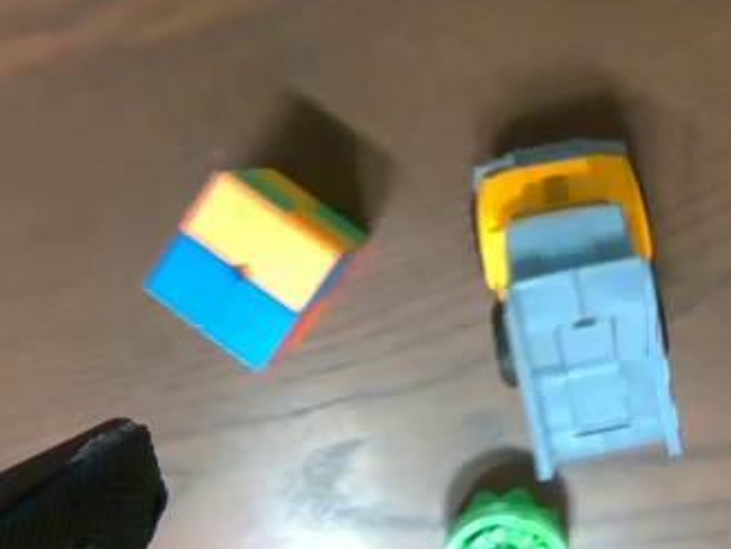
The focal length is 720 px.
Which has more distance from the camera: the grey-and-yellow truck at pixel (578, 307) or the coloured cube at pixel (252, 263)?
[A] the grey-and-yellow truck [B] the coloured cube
B

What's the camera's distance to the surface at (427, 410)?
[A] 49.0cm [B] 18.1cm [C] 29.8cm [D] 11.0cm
C

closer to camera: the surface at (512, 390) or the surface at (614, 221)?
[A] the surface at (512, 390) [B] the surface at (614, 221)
B

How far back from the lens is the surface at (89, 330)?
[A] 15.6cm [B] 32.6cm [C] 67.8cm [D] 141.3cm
B

